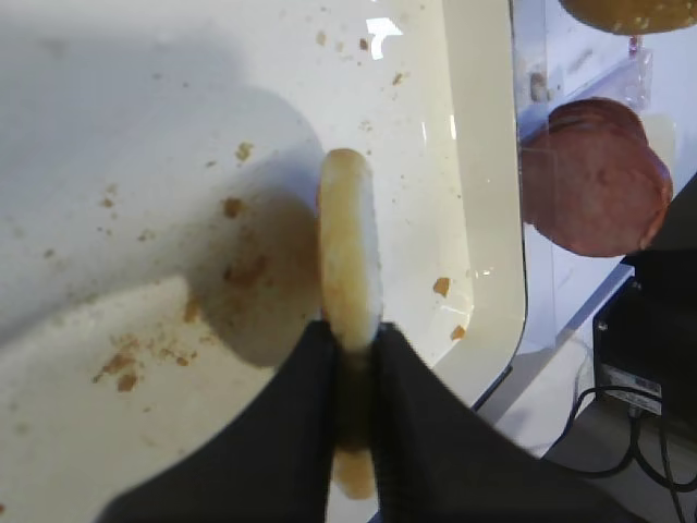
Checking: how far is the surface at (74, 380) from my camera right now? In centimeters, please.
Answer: 13.9 cm.
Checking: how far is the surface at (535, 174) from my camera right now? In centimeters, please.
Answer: 24.7 cm.
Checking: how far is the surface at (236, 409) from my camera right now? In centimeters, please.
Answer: 17.9 cm.
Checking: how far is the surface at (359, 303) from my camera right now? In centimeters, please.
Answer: 10.8 cm.
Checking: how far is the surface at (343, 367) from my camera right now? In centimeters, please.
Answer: 10.8 cm.
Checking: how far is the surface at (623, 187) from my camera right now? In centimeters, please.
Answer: 22.4 cm.
